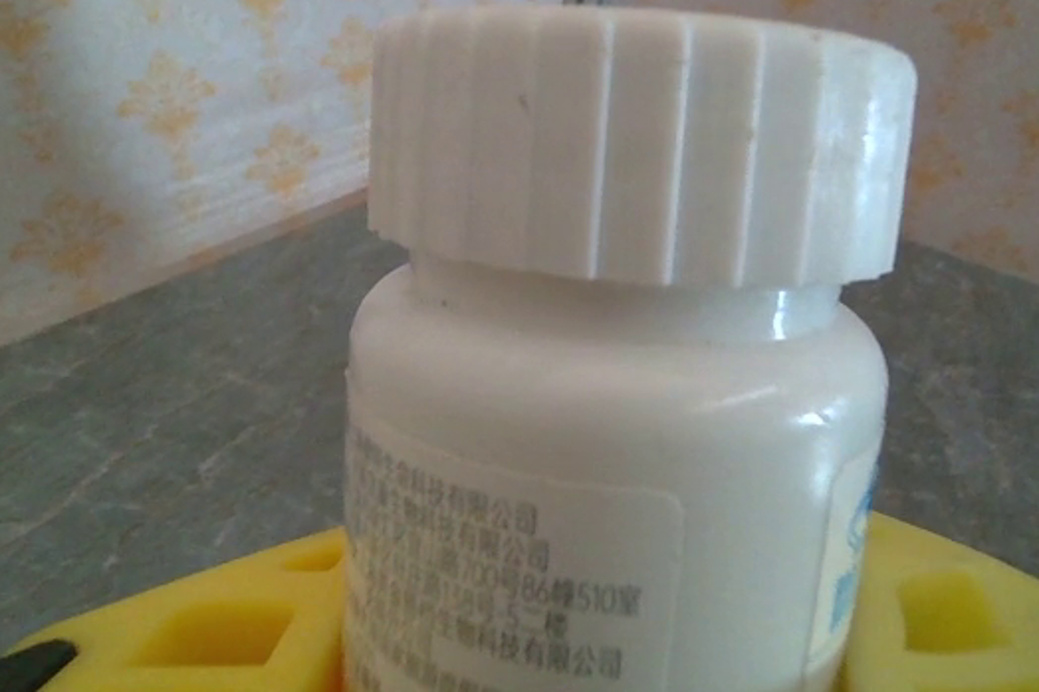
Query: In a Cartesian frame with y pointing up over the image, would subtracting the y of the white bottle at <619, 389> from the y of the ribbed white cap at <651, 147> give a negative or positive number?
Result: Positive
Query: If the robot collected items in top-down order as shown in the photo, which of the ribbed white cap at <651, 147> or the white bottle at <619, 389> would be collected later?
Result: The white bottle
